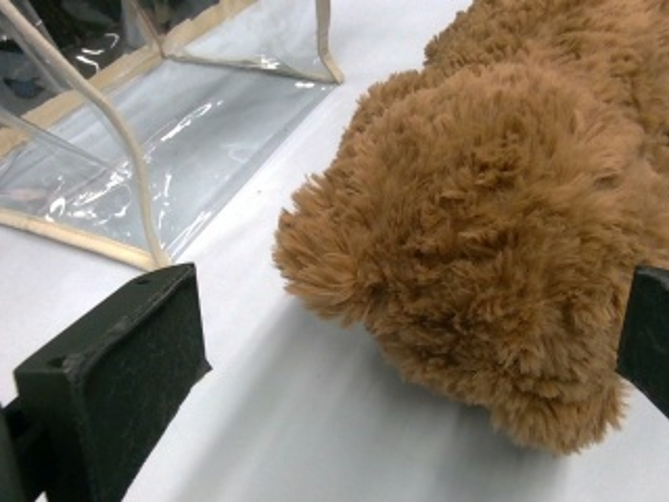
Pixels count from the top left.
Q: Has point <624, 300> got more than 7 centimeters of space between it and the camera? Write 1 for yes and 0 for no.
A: 1
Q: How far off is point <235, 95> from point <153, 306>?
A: 38.1 centimeters
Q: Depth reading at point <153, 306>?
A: 7.3 centimeters
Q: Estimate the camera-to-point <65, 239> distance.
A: 30.6 centimeters
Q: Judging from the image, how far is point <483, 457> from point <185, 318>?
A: 16.0 centimeters
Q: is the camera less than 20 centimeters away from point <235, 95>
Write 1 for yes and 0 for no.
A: 0
